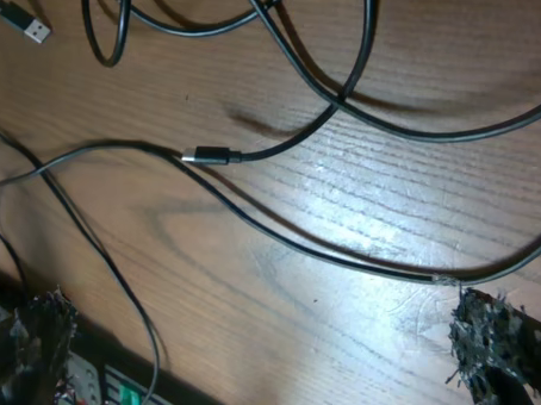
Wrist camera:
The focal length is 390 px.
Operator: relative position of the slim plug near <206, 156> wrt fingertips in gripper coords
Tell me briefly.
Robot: 2.5 cm to the left, 0.1 cm up and 12.4 cm forward from the fingertips.
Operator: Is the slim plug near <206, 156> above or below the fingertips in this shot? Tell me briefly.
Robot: In the shot, the slim plug near <206, 156> is above the fingertips.
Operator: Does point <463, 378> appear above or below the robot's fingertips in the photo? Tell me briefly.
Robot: In the photo, point <463, 378> is below the robot's fingertips.
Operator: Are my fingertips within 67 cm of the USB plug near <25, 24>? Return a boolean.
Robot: True
